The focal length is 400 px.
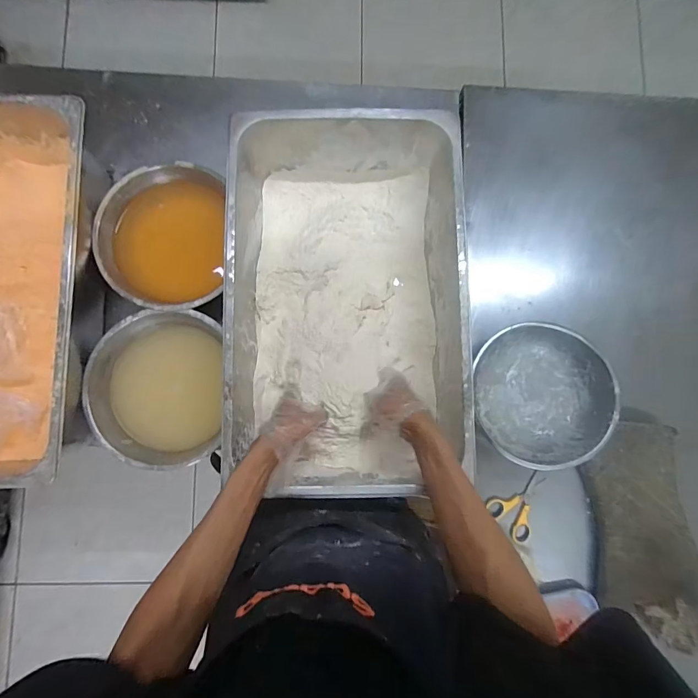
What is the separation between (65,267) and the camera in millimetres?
530

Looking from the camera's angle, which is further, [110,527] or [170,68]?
[170,68]

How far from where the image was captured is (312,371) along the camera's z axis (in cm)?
57.9

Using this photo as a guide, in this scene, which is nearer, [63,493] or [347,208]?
[347,208]

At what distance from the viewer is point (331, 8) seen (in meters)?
1.95

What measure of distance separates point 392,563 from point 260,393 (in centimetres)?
31.6

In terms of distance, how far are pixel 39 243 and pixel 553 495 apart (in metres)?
0.97

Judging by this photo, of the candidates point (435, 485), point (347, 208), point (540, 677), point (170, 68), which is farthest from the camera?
point (170, 68)

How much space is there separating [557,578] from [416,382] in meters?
0.41

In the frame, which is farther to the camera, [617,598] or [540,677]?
[617,598]

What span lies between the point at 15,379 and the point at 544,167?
95.9 centimetres

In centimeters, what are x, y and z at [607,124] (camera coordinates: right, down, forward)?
(47.7, -41.4, 73.5)

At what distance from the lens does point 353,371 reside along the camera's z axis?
0.58 metres

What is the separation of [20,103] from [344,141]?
1.550 feet

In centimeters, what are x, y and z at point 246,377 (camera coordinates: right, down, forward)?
(-15.0, 4.1, 58.3)

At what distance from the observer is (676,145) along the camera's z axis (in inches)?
28.98

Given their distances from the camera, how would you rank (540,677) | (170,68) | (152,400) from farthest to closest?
1. (170,68)
2. (152,400)
3. (540,677)

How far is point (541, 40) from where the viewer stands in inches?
77.53

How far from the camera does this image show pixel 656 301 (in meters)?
0.72

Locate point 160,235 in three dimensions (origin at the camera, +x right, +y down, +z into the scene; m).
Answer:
(-0.308, -0.185, 0.652)

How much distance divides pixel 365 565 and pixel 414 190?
1.892 feet

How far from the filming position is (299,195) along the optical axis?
0.70 metres

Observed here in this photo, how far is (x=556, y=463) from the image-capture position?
611 mm
